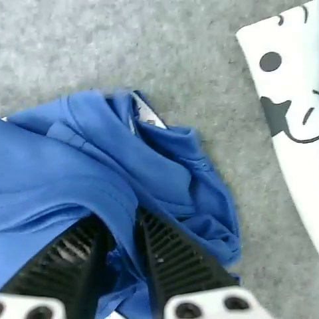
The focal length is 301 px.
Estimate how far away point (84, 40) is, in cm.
16.1
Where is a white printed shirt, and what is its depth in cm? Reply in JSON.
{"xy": [296, 113], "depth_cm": 15.6}
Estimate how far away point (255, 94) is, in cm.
16.8
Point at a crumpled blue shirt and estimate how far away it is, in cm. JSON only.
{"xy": [51, 180], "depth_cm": 12.2}
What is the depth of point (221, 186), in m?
0.154
